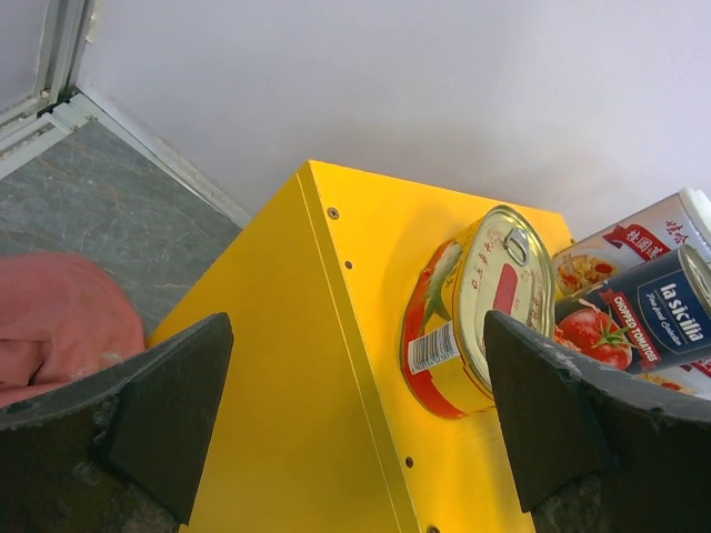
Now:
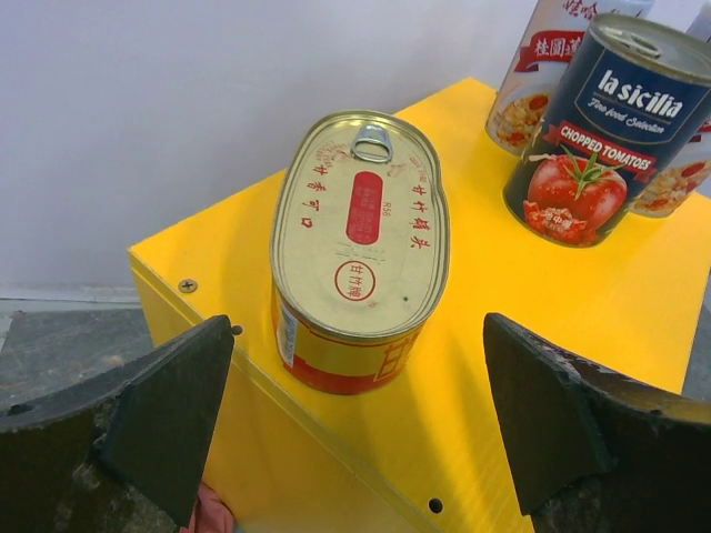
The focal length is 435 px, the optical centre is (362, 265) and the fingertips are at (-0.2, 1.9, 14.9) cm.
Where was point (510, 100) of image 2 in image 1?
[585, 253]
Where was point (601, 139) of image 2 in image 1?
[638, 321]
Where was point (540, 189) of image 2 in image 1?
[572, 324]
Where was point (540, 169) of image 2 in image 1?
[582, 311]
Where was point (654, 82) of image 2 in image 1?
[697, 312]
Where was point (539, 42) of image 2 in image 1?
[633, 231]
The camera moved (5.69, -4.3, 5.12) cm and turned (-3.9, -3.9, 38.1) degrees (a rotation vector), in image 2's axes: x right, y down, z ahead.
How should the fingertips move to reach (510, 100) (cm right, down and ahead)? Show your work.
Match in image 1: (585, 253)
Lens distortion: small
Without the rotation = (585, 253) rotated by (3.9, 3.9, -38.1) degrees = (557, 72)
Shift in x = 557 − 510 = 47 px
Pixels from centre = 557 − 362 = 195 px
Depth = (focal length × move right − pixels from centre × move ahead) / shift = (435 × 5.69 − 195 × 5.12) / 47 = (2475.15 − 998.4) / 47 = 1476.75 / 47 = 31.4 cm
Right of the camera ≈ 10.8 cm
Down from the camera ≈ -12.1 cm
Offset = (right, down, depth) − fingertips = (10.8, -12.1, 31.4) − (-0.2, 1.9, 14.9) = (11.0, -14.0, 16.5) cm
Is that point where the fingertips would close? no
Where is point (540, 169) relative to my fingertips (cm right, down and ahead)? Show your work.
Match in image 1: (582, 311)
Lens distortion: small
Without the rotation = (582, 311) rotated by (3.9, 3.9, -38.1) degrees = (591, 123)
Shift in x = 591 − 540 = 51 px
Pixels from centre = 591 − 362 = 229 px
Depth = (focal length × move right − pixels from centre × move ahead) / shift = (435 × 5.69 − 229 × 5.12) / 51 = (2475.15 − 1172.48) / 51 = 1302.67 / 51 = 25.5 cm
Right of the camera = (x − centre x) × depth / focal length = (540 − 362) × 25.5 / 435 = 10.4 cm
Down from the camera = (y − centre y) × depth / focal length = (169 − 265) × 25.5 / 435 = -5.6 cm
Offset = (right, down, depth) − fingertips = (10.4, -5.6, 25.5) − (-0.2, 1.9, 14.9) = (10.6, -7.5, 10.6) cm
Is that point where the fingertips would close? no
